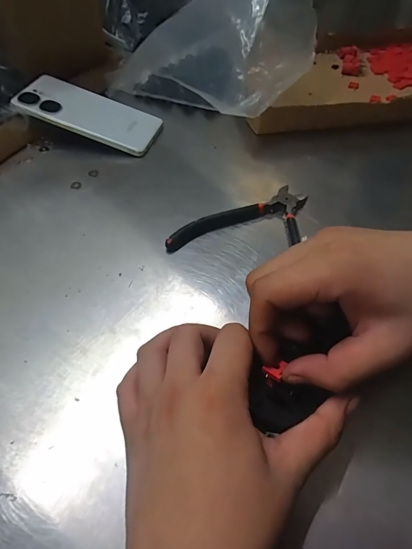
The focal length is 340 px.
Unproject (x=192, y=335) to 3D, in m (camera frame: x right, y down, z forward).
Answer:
(-0.008, 0.039, 0.214)

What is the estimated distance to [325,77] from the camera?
0.509 metres

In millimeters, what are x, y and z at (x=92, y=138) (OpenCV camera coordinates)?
(-131, -157, 394)

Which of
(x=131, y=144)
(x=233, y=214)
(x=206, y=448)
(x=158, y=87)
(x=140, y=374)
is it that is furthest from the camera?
(x=158, y=87)

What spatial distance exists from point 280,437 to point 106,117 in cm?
39.2

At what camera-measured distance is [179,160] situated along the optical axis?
482mm

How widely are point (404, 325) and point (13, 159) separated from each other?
42.0 cm

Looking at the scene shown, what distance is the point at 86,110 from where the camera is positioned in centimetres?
40.7

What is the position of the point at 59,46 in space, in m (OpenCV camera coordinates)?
(-0.209, -0.327, 0.489)

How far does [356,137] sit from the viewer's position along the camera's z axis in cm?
41.0

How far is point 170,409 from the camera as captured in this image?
177mm

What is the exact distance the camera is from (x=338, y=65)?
1.729ft

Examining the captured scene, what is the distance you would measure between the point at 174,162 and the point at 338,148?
217 mm

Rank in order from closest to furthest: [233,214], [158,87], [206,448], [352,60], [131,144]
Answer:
1. [206,448]
2. [233,214]
3. [131,144]
4. [158,87]
5. [352,60]

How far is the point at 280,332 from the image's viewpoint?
0.682 feet

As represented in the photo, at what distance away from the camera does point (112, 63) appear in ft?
1.594

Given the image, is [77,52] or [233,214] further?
[77,52]

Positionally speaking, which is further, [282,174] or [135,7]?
[135,7]

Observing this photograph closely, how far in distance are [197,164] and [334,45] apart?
1.049 feet

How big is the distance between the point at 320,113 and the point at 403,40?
308 mm

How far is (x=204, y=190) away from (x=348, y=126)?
19.9 centimetres

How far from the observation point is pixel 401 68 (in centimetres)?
50.4

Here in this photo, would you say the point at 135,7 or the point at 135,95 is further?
the point at 135,7
